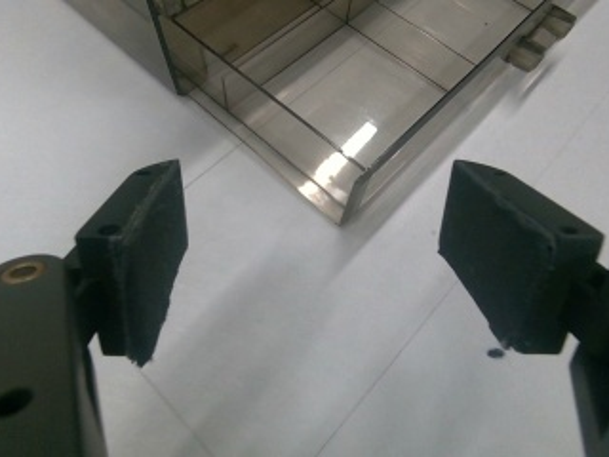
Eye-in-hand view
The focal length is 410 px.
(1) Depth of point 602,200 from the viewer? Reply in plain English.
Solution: The camera sees point 602,200 at a depth of 15.5 cm.
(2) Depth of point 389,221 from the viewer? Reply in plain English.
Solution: The camera sees point 389,221 at a depth of 14.7 cm.
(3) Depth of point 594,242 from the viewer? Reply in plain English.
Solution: The camera sees point 594,242 at a depth of 7.3 cm.
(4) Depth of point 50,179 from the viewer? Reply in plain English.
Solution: The camera sees point 50,179 at a depth of 14.8 cm.
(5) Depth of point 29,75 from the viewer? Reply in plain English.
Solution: The camera sees point 29,75 at a depth of 17.0 cm.
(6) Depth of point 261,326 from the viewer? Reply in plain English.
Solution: The camera sees point 261,326 at a depth of 12.9 cm.
